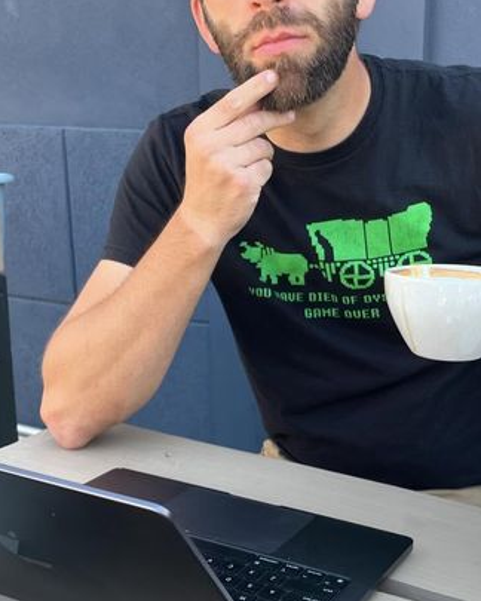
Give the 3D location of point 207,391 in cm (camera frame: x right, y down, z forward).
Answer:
(-11, 29, 287)

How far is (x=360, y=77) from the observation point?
4.60ft

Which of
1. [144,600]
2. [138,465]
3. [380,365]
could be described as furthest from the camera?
[380,365]

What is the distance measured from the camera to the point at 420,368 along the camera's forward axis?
4.35ft

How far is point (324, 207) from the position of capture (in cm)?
135

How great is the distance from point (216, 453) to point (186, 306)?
0.66 ft

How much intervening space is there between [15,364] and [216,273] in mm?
2116

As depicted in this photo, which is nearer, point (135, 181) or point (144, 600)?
point (144, 600)

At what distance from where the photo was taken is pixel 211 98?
1584 millimetres

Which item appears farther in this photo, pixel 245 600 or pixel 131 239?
pixel 131 239

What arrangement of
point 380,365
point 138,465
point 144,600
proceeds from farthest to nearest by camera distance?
point 380,365 > point 138,465 > point 144,600

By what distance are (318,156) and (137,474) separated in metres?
0.57

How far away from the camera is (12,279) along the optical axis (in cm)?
328

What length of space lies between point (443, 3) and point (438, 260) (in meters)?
1.14

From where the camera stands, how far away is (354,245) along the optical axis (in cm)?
133

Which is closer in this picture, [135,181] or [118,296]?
[118,296]

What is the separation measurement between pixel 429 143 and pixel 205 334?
5.01ft

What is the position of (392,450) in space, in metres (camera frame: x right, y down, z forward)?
(0.23, 0.22, 1.32)

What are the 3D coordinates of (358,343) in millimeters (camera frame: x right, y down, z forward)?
(176, 64, 1337)

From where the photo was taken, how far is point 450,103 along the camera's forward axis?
139cm

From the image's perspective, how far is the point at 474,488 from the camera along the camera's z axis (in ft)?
4.34

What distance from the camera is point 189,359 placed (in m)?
2.88

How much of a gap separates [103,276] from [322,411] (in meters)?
0.39
